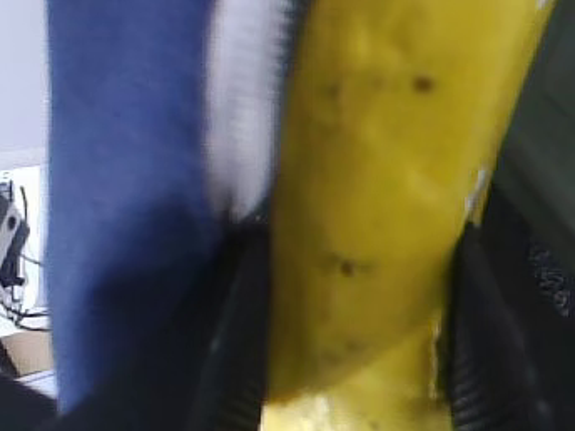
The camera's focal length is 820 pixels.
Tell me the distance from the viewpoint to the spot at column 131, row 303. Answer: 11.4cm
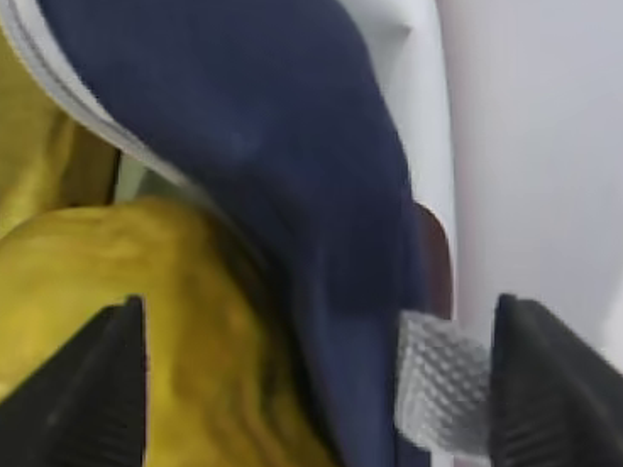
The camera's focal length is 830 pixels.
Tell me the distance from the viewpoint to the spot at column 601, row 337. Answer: 20.1cm
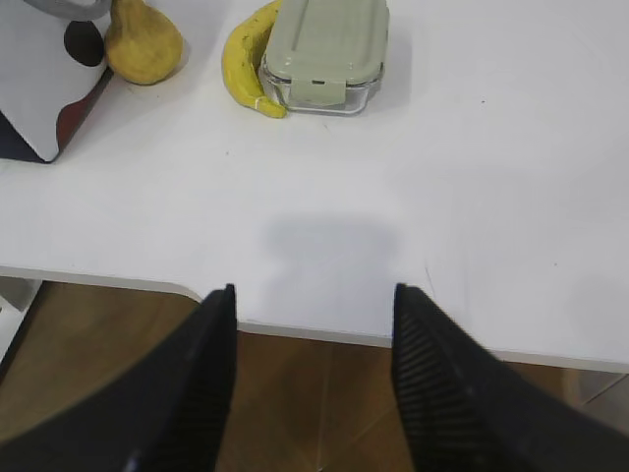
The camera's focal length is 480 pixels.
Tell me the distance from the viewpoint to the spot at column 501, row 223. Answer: 38.5cm
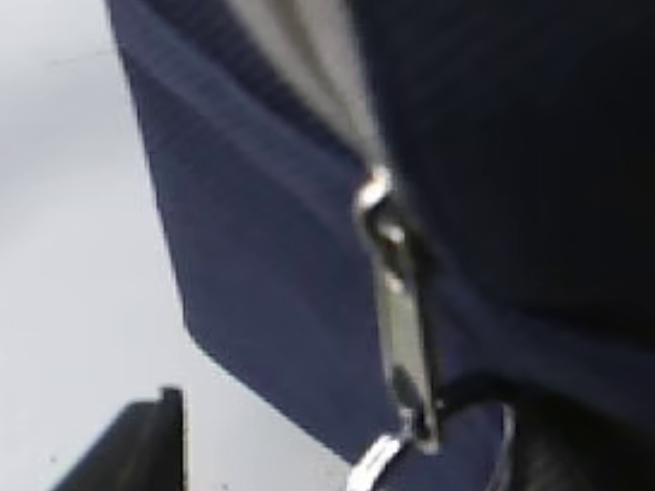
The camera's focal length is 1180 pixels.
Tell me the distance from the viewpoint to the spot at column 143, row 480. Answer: 9.8cm
